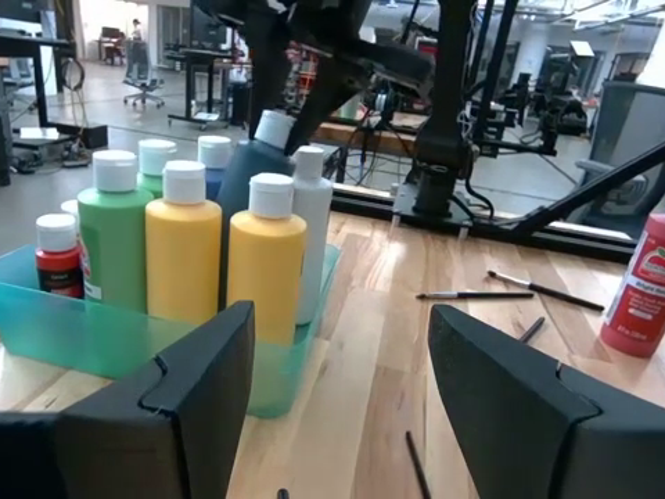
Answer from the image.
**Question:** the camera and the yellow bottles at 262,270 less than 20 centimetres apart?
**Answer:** Nope.

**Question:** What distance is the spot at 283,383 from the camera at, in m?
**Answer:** 0.310 metres.

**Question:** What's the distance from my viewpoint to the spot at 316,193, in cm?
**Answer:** 37.6 centimetres.

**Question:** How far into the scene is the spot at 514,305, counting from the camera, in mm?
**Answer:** 554 millimetres.

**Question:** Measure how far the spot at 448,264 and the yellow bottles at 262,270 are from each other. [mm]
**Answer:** 417 millimetres.

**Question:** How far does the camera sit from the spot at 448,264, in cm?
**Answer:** 64.7 centimetres.

